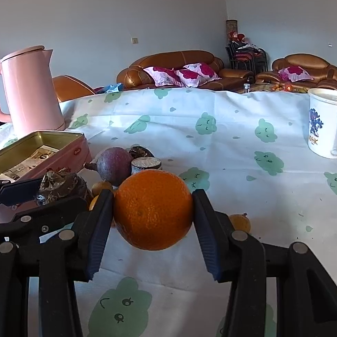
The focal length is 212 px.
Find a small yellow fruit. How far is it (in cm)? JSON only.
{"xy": [240, 220], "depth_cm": 16.4}
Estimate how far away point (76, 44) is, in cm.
240.7
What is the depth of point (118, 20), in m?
2.642
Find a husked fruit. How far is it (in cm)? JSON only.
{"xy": [60, 181], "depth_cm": 14.5}
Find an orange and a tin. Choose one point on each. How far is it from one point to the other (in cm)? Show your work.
Orange: pixel (153, 208), depth ≈ 9.9 cm
Tin: pixel (27, 152), depth ≈ 38.0 cm
Gap across the image ≈ 25.2 cm
Depth gap = 38.0 - 9.9 = 28.1 cm
Total distance = √(gap across the image² + depth gap²) = √(25.2² + 28.1²) = 37.7 cm
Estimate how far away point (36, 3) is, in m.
1.921
